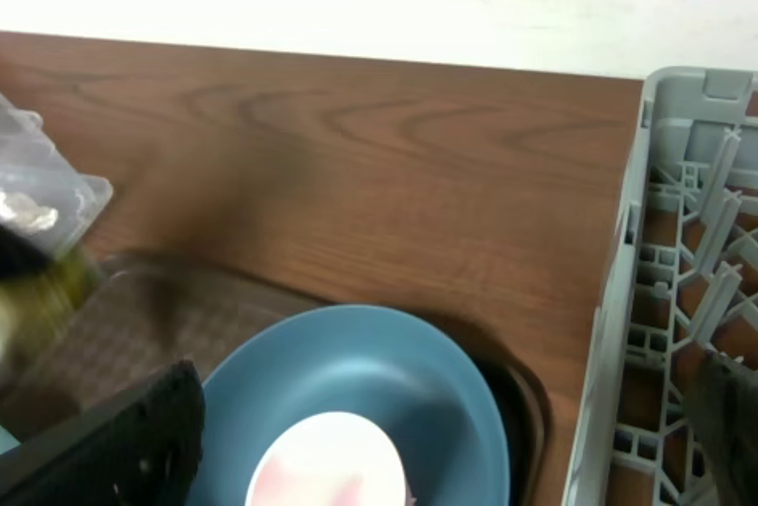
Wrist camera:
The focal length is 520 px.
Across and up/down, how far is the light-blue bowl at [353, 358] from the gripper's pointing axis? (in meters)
left: 0.059 / down: 0.164
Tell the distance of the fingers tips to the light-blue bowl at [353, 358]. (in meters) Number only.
0.271
